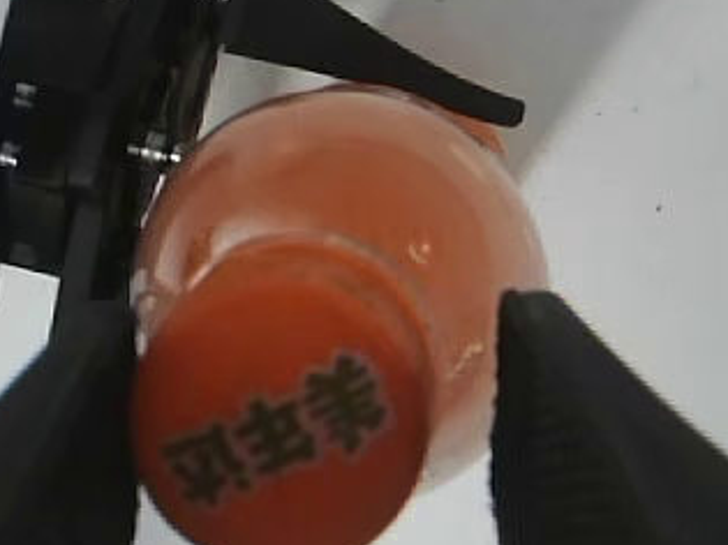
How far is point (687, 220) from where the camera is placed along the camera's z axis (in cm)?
33.0

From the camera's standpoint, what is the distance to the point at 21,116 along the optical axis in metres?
0.220

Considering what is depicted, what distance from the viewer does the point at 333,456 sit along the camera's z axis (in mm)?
107

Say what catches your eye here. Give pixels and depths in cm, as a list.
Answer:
- cap (278, 432): 10.6 cm

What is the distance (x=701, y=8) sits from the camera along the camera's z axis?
318 mm

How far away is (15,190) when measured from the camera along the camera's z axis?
228 millimetres

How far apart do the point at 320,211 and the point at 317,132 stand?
0.063ft

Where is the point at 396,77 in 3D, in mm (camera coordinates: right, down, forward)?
(7, -43, 246)

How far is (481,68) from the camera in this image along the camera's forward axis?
12.90 inches

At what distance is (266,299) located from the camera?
106 millimetres

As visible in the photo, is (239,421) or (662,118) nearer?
(239,421)

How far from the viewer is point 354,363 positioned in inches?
4.14

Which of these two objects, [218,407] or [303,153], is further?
[303,153]

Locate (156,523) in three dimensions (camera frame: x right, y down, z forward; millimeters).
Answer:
(-65, 78, 366)

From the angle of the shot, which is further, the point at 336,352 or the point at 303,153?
the point at 303,153

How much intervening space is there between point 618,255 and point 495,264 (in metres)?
0.193

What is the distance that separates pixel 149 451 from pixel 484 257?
0.055 meters

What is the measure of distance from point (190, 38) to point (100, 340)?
0.493ft
